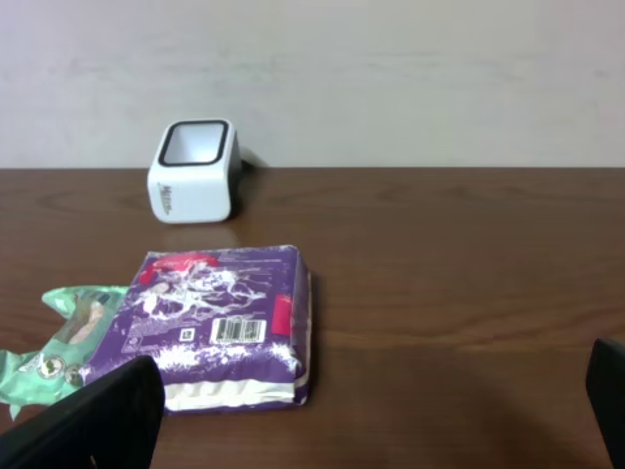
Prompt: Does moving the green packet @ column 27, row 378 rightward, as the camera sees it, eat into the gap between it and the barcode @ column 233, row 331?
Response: yes

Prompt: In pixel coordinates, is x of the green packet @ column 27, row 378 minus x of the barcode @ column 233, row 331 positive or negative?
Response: negative

